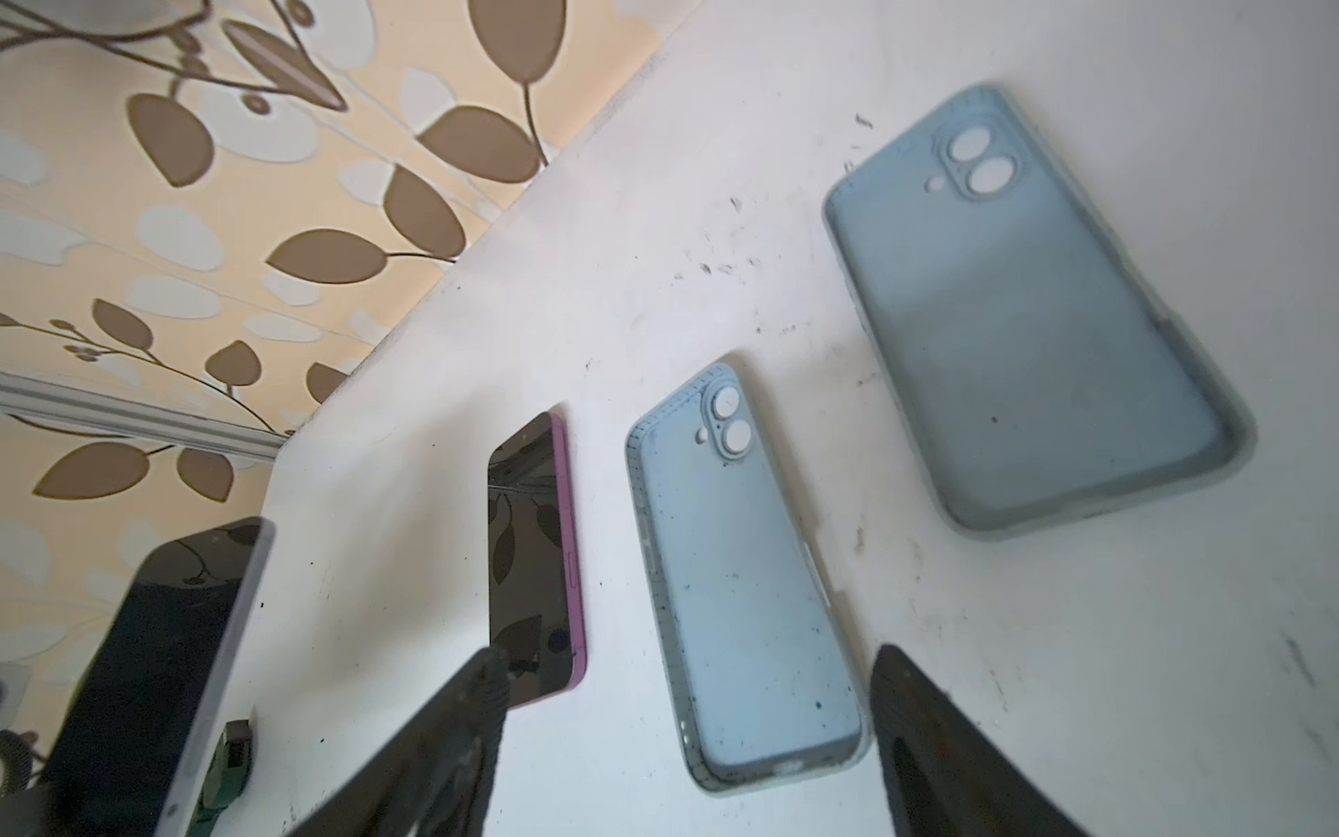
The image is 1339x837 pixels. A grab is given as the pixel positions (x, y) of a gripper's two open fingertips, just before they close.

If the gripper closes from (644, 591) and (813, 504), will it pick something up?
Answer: Yes

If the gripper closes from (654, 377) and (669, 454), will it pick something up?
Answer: Yes

